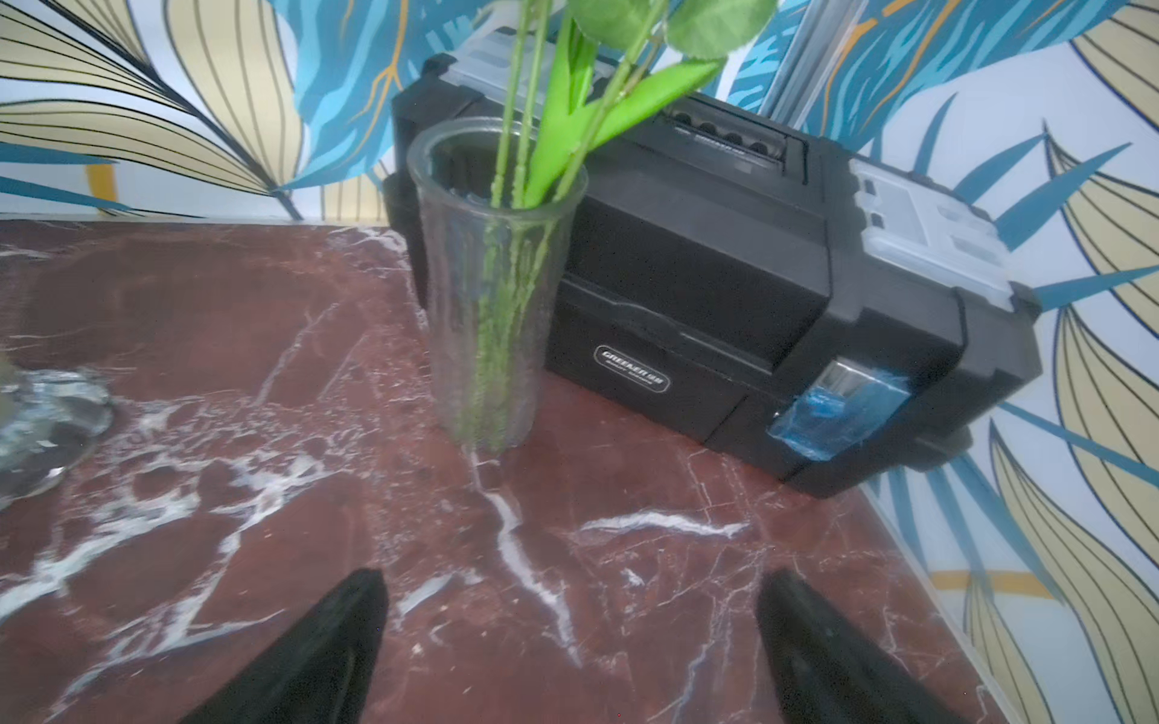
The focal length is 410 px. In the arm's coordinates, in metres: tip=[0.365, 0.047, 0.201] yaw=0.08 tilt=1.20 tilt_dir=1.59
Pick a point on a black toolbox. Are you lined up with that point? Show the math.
Black toolbox: at (734, 318)
Spot straight below the gripper: (515, 683)
Gap right in the image ≈ 0.107 m
Gap up in the image ≈ 0.158 m
Image right, in the arm's axes = (cos(yaw), sin(yaw)) = (cos(0.08), sin(0.08)) = (0.997, 0.080)
Image up, in the arm's axes = (-sin(yaw), cos(yaw)) = (-0.080, 0.997)
Move = gap right × image right + gap up × image up = 0.107 × (0.997, 0.080) + 0.158 × (-0.080, 0.997) = (0.094, 0.166) m
Target = tip + move = (0.365, 0.047) + (0.094, 0.166) = (0.459, 0.213) m
Distance to move = √(0.094² + 0.166²) = 0.191 m
Lined up (within 0.02 m)? 0.191 ≥ 0.02, so no
